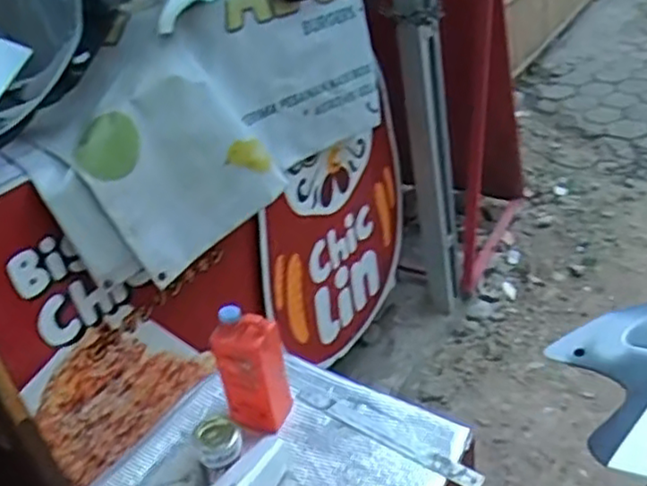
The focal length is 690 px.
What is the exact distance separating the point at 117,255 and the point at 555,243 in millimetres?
1803

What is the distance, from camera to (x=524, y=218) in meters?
2.641

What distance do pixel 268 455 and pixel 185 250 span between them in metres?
0.431

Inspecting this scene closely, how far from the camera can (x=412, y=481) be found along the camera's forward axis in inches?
39.91

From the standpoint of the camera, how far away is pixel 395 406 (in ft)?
3.734

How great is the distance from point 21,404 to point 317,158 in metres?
0.839

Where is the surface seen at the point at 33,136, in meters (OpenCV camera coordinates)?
(-0.512, -0.189, 1.228)

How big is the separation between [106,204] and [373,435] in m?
0.575

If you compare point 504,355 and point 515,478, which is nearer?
point 515,478

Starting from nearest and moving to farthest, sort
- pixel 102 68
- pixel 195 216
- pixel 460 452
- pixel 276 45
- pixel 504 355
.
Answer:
1. pixel 460 452
2. pixel 102 68
3. pixel 195 216
4. pixel 276 45
5. pixel 504 355

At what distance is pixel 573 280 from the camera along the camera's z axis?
2.366 m

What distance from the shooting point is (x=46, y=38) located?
1553mm

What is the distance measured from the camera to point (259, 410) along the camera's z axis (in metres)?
1.098

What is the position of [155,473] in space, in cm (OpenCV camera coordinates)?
(-25.8, 35.4, 107.7)

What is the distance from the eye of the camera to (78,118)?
1.183m

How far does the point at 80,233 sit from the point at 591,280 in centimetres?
179.6

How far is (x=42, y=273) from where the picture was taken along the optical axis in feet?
3.755

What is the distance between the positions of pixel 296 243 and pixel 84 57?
66.8cm

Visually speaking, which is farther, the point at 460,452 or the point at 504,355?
the point at 504,355

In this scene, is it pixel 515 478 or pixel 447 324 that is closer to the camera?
pixel 515 478

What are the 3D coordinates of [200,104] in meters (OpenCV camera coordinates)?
(-0.225, -0.253, 1.254)

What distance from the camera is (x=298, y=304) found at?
1.729 metres

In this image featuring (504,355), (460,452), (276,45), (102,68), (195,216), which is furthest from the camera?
(504,355)
